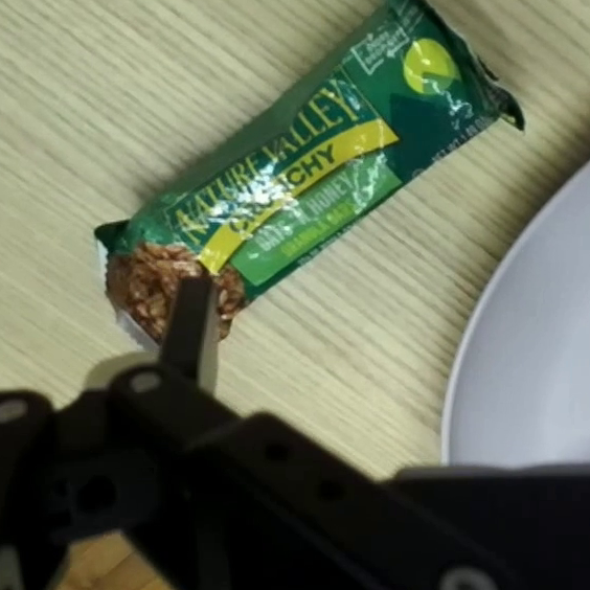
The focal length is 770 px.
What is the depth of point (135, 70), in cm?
23.0
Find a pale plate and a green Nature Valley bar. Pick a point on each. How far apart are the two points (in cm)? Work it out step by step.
Pale plate: pixel (542, 268), depth ≈ 22.6 cm
Green Nature Valley bar: pixel (301, 161), depth ≈ 20.8 cm
Difference across the image ≈ 7.8 cm
Depth difference = 22.6 − 20.8 = 1.8 cm
Straight-line distance = √(difference across the image² + depth difference²) = √(7.8² + 1.8²) = 8.0 cm
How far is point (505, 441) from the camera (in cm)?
25.3
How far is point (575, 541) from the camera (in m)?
0.09
